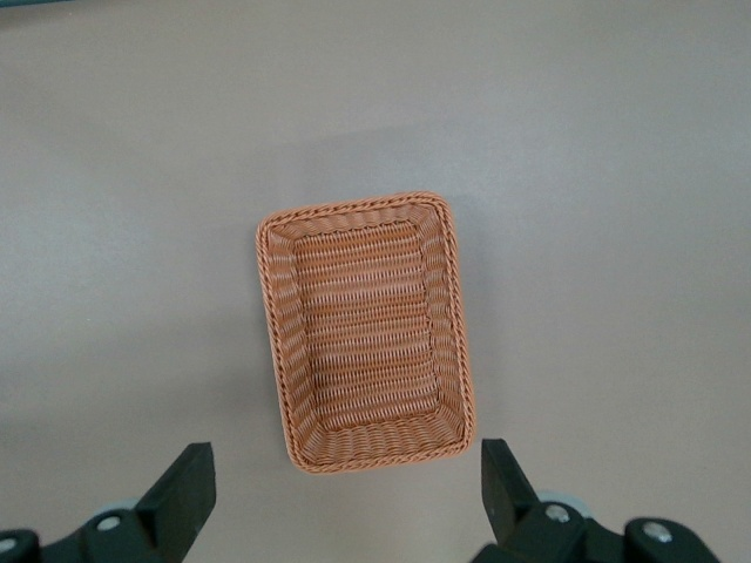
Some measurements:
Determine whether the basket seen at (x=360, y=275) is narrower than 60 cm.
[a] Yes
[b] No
[a]
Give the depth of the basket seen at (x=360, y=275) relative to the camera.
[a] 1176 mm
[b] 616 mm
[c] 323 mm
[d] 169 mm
[b]
